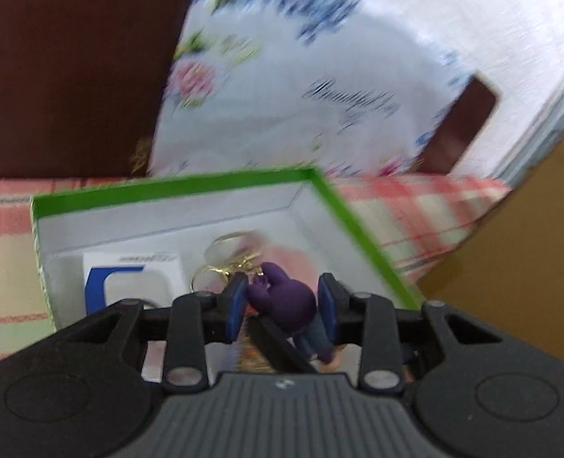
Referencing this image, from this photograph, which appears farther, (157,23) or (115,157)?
(115,157)

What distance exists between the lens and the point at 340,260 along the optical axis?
320 mm

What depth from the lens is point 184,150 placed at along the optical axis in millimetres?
309

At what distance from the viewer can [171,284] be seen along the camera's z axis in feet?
0.696

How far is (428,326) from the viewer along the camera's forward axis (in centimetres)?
8.4

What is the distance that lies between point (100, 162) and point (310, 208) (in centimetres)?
21.2

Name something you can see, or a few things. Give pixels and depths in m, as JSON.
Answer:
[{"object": "floral cushion", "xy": [291, 70], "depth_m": 0.290}, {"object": "open green-rimmed box", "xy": [184, 182], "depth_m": 0.238}, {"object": "brown cardboard sheet", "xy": [560, 250], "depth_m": 0.206}, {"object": "white-and-blue packet", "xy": [129, 277], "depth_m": 0.199}]

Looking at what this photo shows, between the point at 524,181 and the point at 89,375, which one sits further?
the point at 524,181

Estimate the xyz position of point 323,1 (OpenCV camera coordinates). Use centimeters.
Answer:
(3.7, -19.9, 24.3)

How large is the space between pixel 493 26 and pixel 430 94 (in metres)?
0.189

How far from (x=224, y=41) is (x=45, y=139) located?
0.570 ft

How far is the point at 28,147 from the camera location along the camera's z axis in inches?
8.74

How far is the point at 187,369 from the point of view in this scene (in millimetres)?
65

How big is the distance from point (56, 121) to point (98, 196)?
0.094m

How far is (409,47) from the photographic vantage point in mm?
335

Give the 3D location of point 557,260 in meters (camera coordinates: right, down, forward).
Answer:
(0.229, 0.031, 0.208)

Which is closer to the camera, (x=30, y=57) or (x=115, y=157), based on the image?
(x=30, y=57)

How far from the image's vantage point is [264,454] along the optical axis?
0.044 m
